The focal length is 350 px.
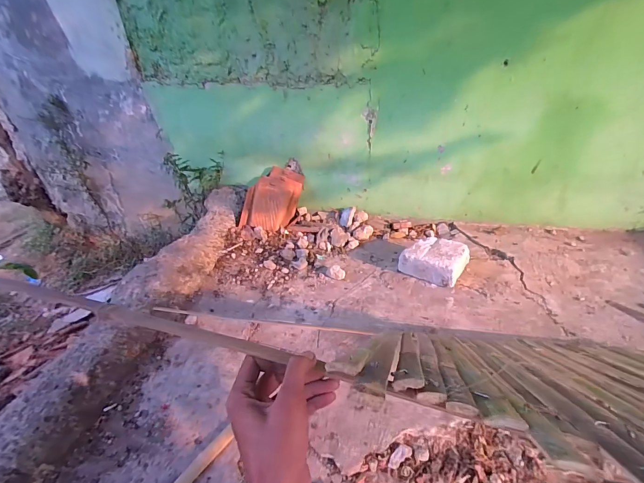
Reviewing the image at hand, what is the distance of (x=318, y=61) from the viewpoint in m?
1.561

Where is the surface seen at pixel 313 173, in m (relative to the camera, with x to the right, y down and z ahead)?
(-0.042, -0.358, 1.862)

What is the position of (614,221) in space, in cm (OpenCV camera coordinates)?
(126.5, -8.6, 151.3)

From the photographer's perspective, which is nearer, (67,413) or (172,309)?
(67,413)

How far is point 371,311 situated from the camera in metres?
1.324

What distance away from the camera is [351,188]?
5.949 feet

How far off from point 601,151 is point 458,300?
2.803 feet

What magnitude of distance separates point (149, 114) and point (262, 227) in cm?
97.5

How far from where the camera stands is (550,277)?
135.0cm

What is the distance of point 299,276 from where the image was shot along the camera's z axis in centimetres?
156.6

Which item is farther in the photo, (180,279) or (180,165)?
(180,165)

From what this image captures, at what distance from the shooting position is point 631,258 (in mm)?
1377

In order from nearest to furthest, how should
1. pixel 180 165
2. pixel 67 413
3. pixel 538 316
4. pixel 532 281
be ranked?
pixel 67 413 → pixel 538 316 → pixel 532 281 → pixel 180 165

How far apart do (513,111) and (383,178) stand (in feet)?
2.014

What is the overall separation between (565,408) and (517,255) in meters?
1.263

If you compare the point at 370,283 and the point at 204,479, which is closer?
the point at 204,479

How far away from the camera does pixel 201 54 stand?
1.752 meters

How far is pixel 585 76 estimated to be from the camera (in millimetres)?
1294

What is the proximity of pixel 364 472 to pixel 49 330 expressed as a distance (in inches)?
90.11

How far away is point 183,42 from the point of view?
1.761 meters

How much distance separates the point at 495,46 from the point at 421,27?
0.959 feet

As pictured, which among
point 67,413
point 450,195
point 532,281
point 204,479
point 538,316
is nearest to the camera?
point 204,479

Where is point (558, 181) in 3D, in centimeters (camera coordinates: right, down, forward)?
(102.5, -26.1, 151.7)
